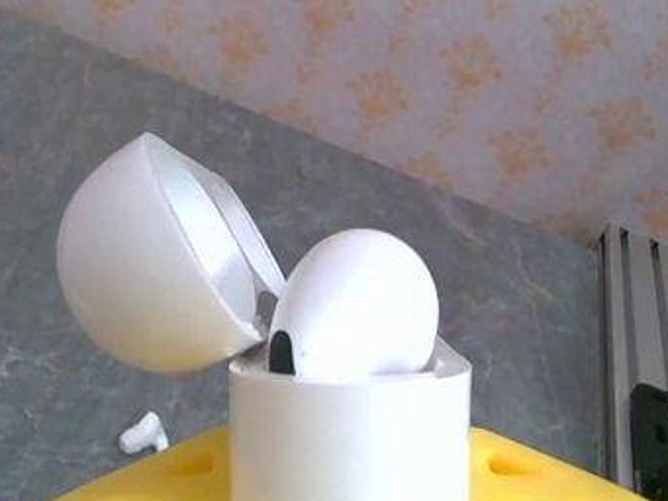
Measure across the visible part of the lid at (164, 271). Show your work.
Physical size ≈ 2.0 cm
Edge pixels: (100, 166), (220, 361)
Apparent size = √((220 − 100)² + (361 − 166)²) = 229 px
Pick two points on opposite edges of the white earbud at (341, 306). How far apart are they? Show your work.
Physical size ≈ 1.5 cm
Edge pixels: (277, 306), (437, 306)
Apparent size = 437 − 277 = 160 px
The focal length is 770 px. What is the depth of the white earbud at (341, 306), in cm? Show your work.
Distance = focal length × physical size ÷ apparent size = 770 × 1.5 ÷ 160 = 7.2 cm
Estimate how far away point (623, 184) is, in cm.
69.7
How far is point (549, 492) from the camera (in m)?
0.072
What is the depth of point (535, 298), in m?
0.590
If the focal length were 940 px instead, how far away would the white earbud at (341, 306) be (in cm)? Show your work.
Distance = focal length × physical size ÷ apparent size = 940 × 1.5 ÷ 160 = 8.8 cm
